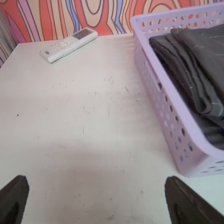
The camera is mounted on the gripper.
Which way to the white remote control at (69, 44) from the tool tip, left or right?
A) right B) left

B) left

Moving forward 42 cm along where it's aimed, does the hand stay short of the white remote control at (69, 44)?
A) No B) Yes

A) No

